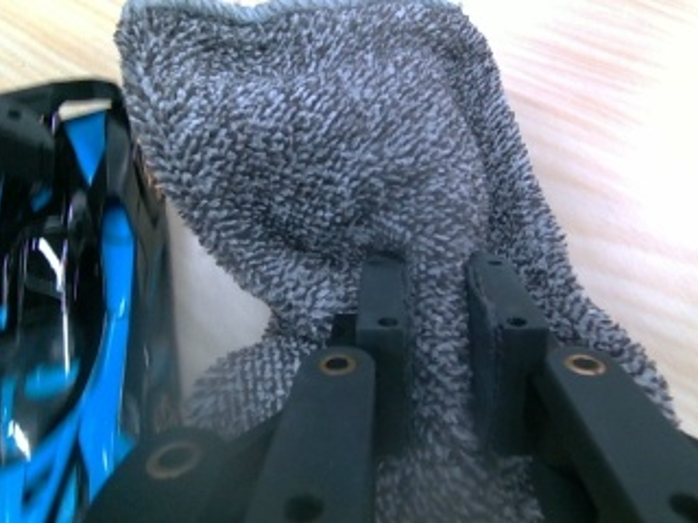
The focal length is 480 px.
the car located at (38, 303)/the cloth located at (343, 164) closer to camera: The cloth.
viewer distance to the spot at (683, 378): 12.9 cm.
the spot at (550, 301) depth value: 9.3 cm.
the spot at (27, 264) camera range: 13.3 cm.
